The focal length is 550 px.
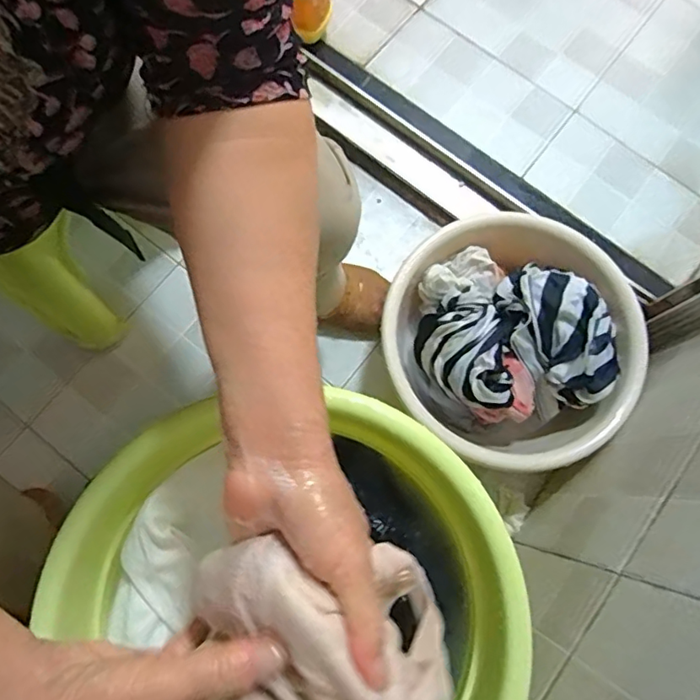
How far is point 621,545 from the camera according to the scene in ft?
1.54

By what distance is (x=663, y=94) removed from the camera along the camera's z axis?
861 mm

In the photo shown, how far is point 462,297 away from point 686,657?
17.93 inches

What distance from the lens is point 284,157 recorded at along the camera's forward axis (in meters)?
0.30

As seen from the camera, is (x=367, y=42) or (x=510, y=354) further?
(x=367, y=42)

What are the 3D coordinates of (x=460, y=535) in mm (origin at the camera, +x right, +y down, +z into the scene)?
(94, 158, 470)

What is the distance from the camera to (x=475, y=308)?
2.262ft

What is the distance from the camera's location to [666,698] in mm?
317

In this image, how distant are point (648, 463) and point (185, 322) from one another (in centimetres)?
60.3

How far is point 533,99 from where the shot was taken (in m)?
0.86

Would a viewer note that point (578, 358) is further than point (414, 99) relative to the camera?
No

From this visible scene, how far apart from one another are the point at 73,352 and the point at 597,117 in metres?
0.86

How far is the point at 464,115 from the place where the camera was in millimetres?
863

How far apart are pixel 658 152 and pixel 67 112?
0.84 m

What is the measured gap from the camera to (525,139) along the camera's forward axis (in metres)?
0.84

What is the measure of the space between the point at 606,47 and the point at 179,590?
0.98m

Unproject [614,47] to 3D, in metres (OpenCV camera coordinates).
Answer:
(0.423, -0.484, 0.884)

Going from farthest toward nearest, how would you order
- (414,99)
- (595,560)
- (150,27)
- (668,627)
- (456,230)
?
(414,99) → (456,230) → (595,560) → (668,627) → (150,27)

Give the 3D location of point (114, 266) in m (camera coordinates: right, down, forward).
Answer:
(-0.331, -0.118, 0.775)

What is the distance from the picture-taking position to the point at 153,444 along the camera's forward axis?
0.45 metres

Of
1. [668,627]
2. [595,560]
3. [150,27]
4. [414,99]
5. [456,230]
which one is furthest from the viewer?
[414,99]

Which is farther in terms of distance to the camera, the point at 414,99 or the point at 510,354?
the point at 414,99

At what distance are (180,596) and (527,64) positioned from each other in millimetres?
894
